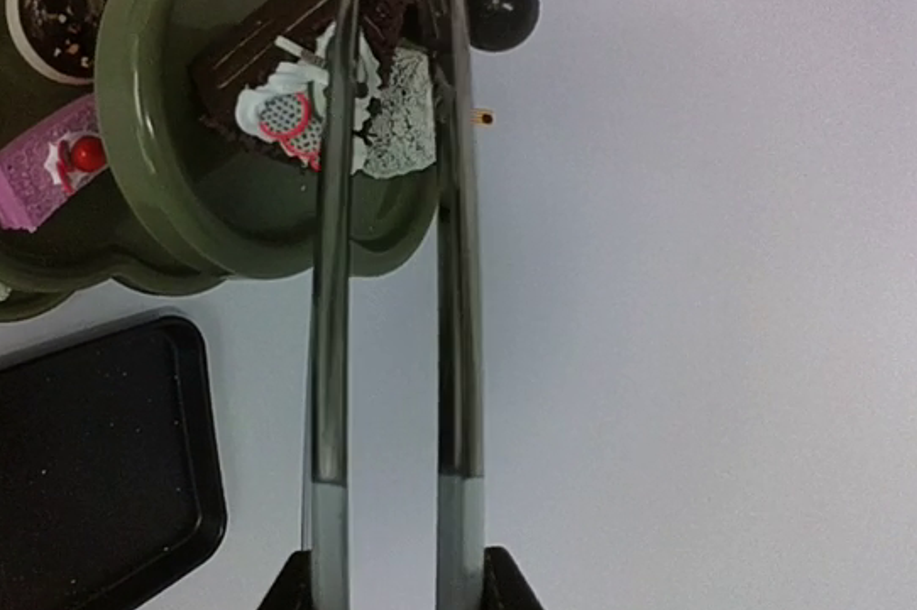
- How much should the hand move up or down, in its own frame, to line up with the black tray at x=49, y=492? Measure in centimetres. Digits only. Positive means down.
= 21.3
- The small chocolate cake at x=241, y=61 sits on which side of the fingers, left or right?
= left
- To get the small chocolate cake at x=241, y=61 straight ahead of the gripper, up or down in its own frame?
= up
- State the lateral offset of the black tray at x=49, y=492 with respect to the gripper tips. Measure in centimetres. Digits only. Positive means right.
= -26.2
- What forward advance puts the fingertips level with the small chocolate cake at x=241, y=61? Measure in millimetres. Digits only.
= 95
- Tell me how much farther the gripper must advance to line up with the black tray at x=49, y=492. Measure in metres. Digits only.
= 0.195
